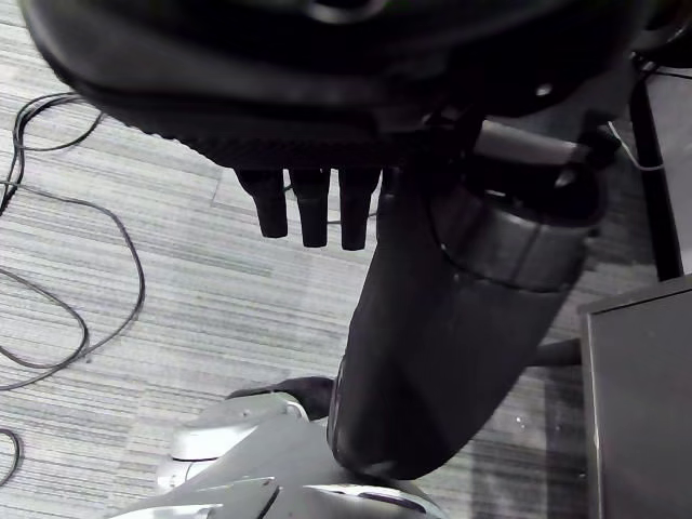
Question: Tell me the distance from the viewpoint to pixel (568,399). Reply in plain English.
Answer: The depth is 26.2in.

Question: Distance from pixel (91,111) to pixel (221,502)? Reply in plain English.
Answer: I get 31.1in.

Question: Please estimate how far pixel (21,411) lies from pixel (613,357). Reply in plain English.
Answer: 33.2in or so.

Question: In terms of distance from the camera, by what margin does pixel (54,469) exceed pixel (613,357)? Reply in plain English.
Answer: 3.0in farther.

